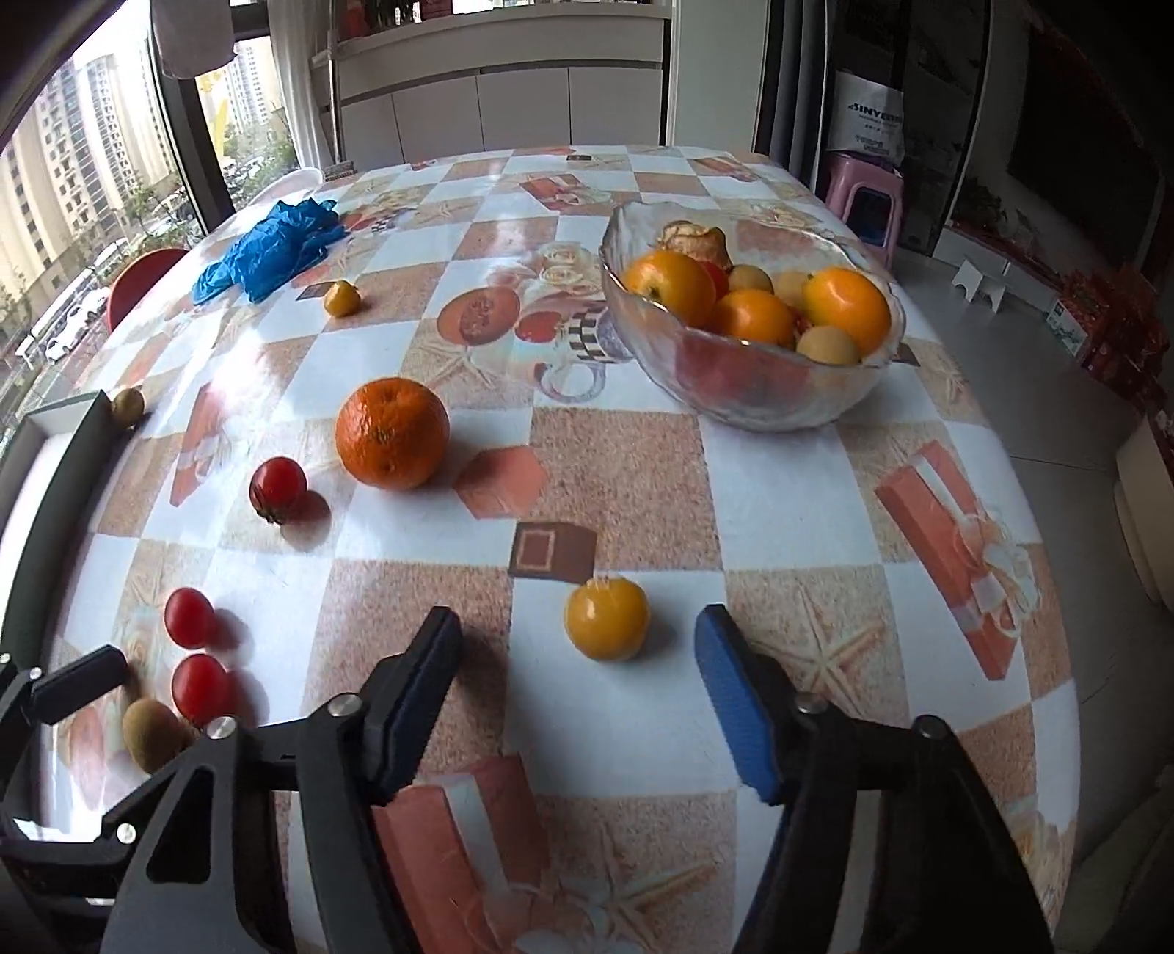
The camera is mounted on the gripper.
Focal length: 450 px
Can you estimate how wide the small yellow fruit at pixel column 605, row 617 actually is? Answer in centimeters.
2.1

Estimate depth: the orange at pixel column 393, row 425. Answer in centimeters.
12.9

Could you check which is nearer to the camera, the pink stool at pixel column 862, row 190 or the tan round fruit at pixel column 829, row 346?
tan round fruit

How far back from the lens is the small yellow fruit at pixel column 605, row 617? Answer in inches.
4.2

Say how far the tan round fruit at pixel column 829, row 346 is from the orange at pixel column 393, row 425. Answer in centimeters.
14.4

